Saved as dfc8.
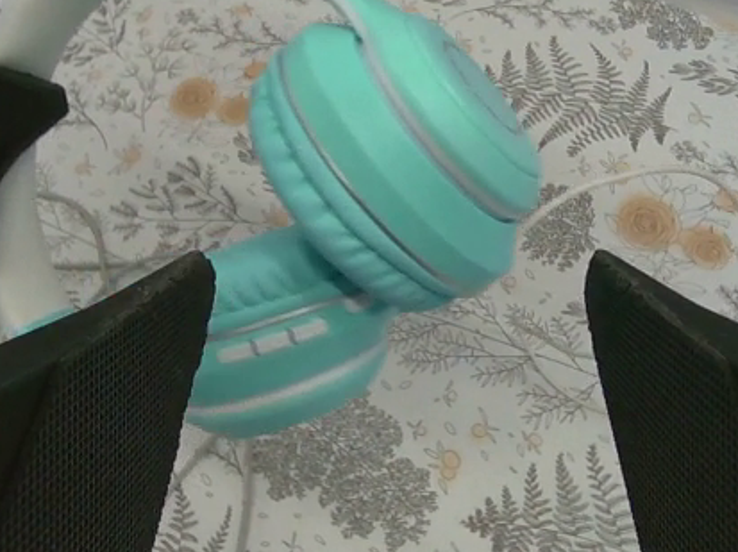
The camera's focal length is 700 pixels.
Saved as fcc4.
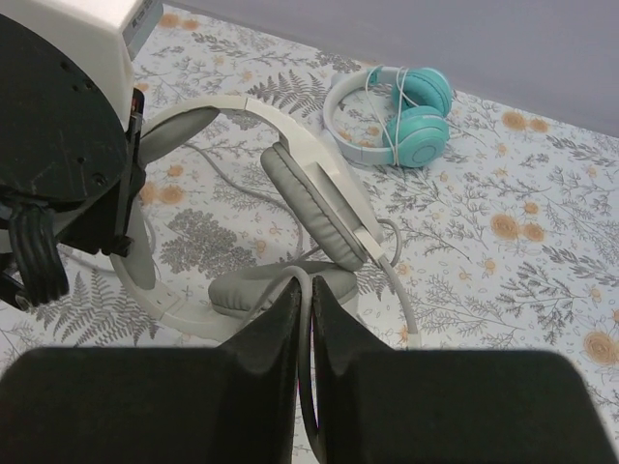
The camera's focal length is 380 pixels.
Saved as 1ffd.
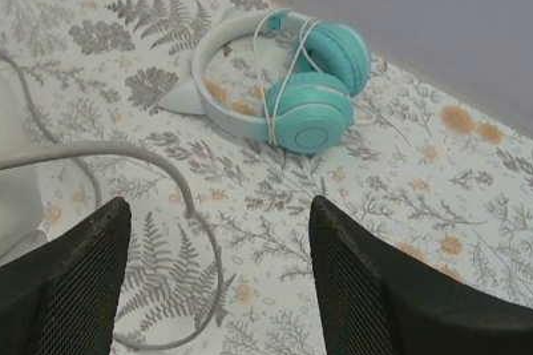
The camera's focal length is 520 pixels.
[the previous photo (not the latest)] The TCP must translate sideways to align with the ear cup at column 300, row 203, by 0.6 cm to the left.
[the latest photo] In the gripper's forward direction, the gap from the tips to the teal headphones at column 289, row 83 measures 28.4 cm.
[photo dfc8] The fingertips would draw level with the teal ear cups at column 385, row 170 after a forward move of 3.2 cm.
